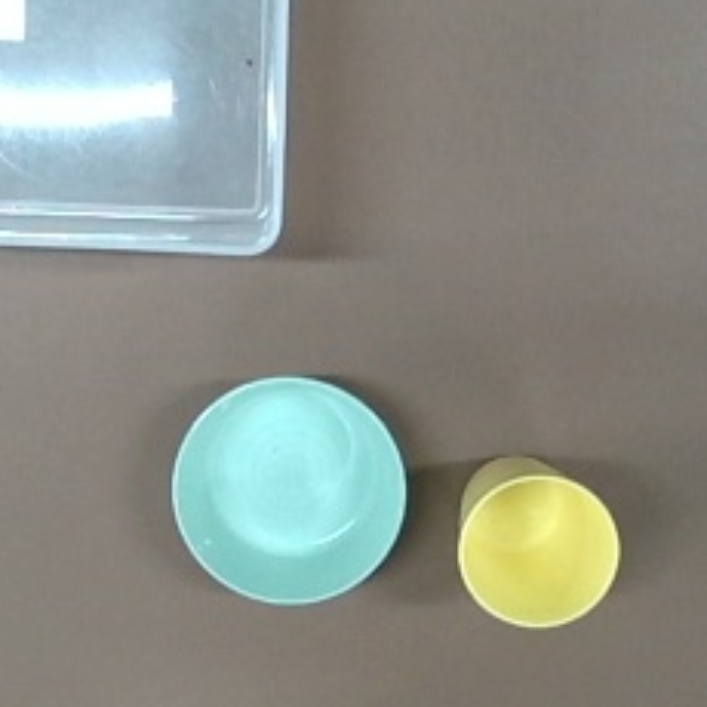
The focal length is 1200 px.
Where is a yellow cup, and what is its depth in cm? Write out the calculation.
Pixel: (542, 542)
Edges: (539, 462), (539, 625)
Size in pixels = 625 - 462 = 163 px
True size ≈ 8.1 cm
Depth = focal length × true size / size in pixels = 1200 × 8.1 / 163 = 59.6 cm
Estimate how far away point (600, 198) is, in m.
0.633
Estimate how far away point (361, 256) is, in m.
0.637
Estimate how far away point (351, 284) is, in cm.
63.9
